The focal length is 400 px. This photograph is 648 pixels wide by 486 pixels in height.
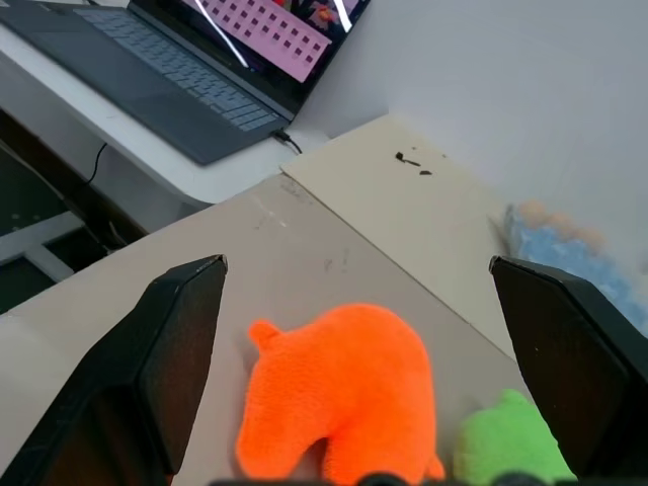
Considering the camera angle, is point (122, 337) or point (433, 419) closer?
point (122, 337)

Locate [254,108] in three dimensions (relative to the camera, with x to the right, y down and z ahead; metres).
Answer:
(-0.104, -0.199, 0.587)

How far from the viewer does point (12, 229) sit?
2.823ft

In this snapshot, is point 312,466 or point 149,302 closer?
point 149,302

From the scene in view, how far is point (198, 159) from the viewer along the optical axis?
1.395ft

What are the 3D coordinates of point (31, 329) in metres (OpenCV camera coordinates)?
(-0.121, 0.036, 0.161)

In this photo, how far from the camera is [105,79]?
438mm

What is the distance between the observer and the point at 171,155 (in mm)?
415

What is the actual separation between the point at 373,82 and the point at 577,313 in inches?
24.49

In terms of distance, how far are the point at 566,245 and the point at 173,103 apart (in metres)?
0.495

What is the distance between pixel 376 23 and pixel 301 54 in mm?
122

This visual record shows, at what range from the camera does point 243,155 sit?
1.619 feet

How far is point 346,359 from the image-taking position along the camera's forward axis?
189 millimetres

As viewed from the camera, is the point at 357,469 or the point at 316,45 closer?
the point at 357,469

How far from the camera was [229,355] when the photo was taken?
0.670 ft

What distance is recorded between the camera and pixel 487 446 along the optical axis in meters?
0.202

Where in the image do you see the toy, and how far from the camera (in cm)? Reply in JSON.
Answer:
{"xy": [344, 390], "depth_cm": 18.2}
